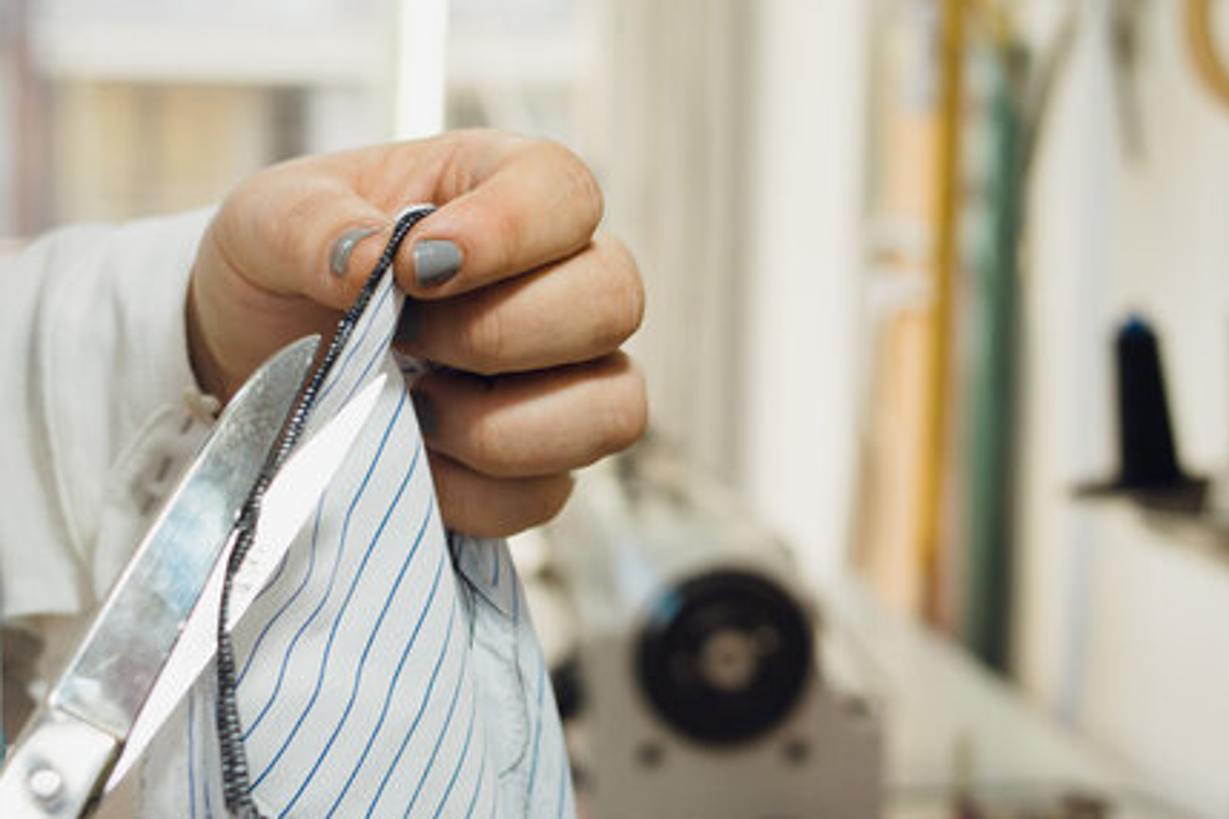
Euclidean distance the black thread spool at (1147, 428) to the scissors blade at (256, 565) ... 95.4 cm
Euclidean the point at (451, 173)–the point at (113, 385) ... 13.3 cm
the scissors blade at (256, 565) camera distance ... 54.6 cm
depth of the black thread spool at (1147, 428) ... 140.0 cm
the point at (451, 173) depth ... 61.1 cm
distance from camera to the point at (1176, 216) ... 183.6 cm
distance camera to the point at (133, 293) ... 66.4 cm
